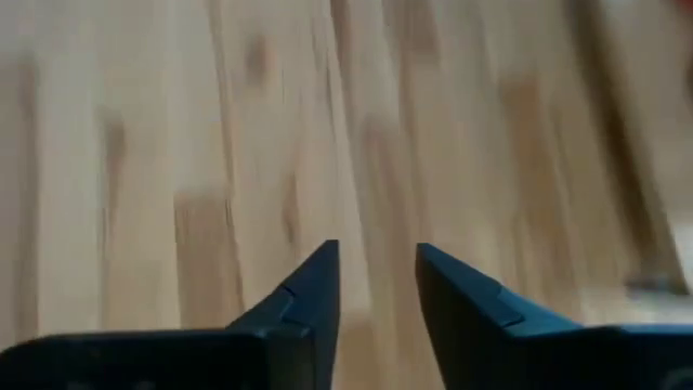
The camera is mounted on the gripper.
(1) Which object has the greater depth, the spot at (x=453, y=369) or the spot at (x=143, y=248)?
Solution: The spot at (x=143, y=248).
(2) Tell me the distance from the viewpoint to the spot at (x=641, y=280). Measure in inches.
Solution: 11.0 in.
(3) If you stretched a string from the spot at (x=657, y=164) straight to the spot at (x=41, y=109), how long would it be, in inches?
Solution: 17.7 in.
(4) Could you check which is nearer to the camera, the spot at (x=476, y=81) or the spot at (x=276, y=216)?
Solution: The spot at (x=276, y=216).
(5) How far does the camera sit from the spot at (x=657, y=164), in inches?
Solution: 9.8 in.
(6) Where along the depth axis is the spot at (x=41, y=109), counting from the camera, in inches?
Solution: 10.1 in.
